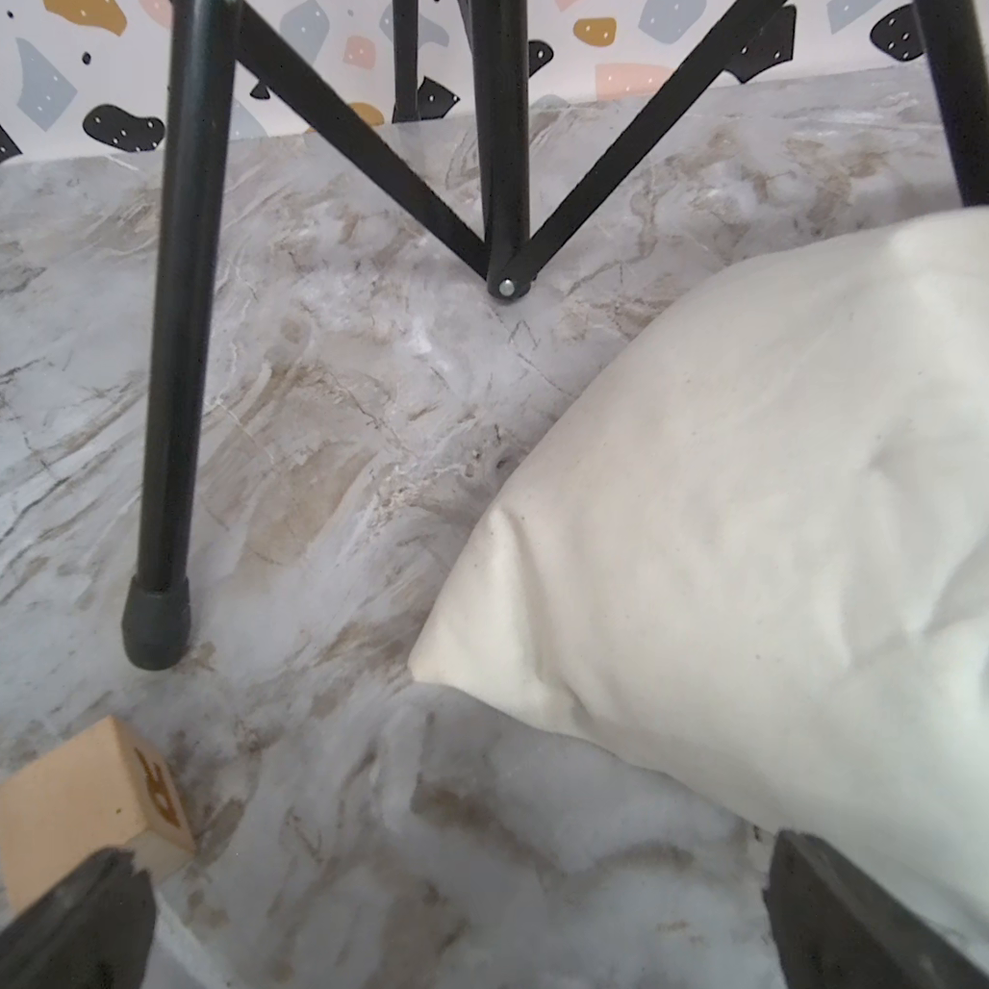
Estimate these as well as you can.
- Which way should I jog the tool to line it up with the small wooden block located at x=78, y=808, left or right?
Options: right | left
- left
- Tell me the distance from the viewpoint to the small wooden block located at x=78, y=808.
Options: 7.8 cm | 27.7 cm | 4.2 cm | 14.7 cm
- 14.7 cm
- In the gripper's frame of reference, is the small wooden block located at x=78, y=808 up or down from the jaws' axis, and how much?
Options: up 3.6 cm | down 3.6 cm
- down 3.6 cm
